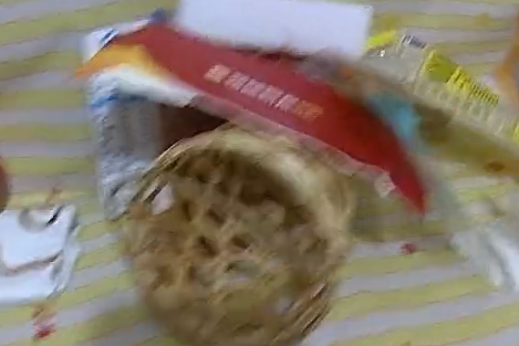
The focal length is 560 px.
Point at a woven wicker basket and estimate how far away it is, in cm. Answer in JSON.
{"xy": [236, 226], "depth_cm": 21.2}
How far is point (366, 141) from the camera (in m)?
0.251
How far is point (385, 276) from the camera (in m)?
0.285
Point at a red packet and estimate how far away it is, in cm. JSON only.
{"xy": [242, 87], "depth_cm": 23.2}
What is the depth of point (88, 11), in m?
0.329
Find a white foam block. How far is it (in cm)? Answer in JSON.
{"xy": [266, 21], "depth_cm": 28.0}
